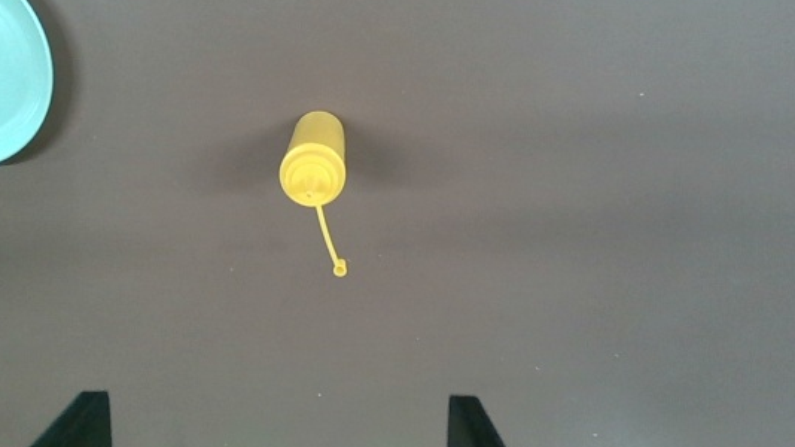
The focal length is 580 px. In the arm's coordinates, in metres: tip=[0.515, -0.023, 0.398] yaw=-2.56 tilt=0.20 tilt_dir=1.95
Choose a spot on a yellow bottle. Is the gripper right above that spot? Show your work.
Yellow bottle: at (313, 164)
Going straight down, the gripper lands at: (317, 170)
Gap right in the image ≈ -0.003 m
Gap up in the image ≈ 0.004 m
Image right, in the arm's axes = (cos(yaw), sin(yaw)) = (cos(-2.56), sin(-2.56)) = (-0.836, -0.549)
Image up, in the arm's axes = (-sin(yaw), cos(yaw)) = (0.549, -0.836)
Move = gap right × image right + gap up × image up = -0.003 × (-0.836, -0.549) + 0.004 × (0.549, -0.836) = (0.005, -0.002) m
Target = tip + move = (0.515, -0.023) + (0.005, -0.002) = (0.520, -0.025) m
Distance to move = √(0.005² + (-0.002)²) = 0.005 m
Lined up (within 0.02 m)? 0.005 < 0.02, so yes
